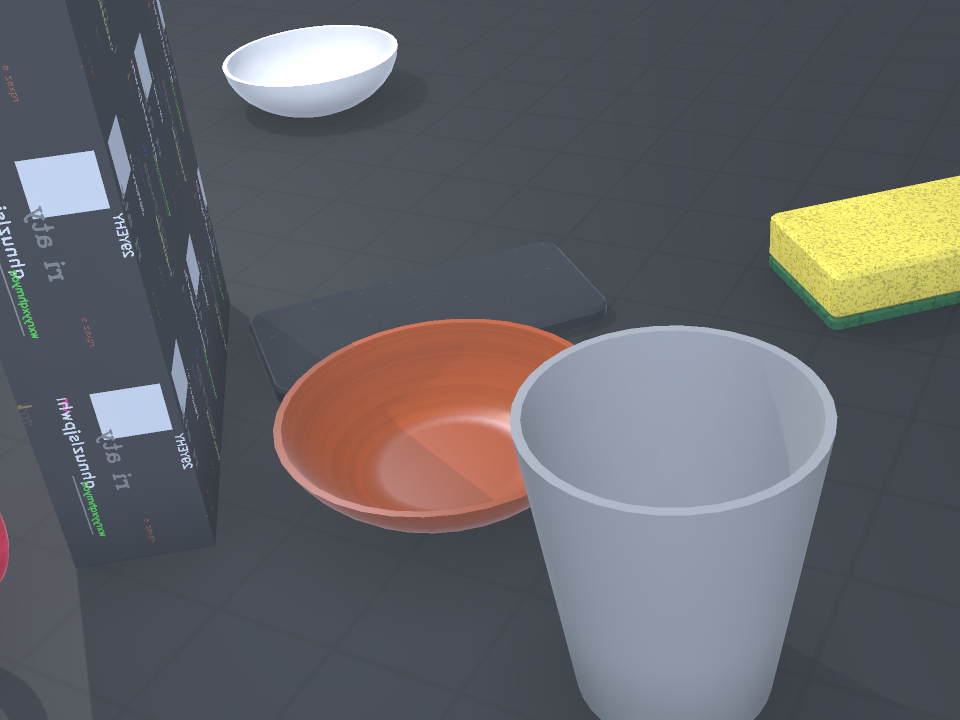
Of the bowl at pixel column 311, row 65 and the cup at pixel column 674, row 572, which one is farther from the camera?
The bowl.
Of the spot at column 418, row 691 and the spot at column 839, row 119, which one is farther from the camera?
The spot at column 839, row 119.
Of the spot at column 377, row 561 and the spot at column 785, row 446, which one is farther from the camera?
The spot at column 377, row 561.
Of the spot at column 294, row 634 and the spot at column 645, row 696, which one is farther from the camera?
The spot at column 294, row 634.
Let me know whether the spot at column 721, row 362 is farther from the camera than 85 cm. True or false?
False.
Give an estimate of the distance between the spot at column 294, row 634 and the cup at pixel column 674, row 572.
About 16.2 cm.
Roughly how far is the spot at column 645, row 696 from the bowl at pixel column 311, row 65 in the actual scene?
About 63.1 cm.
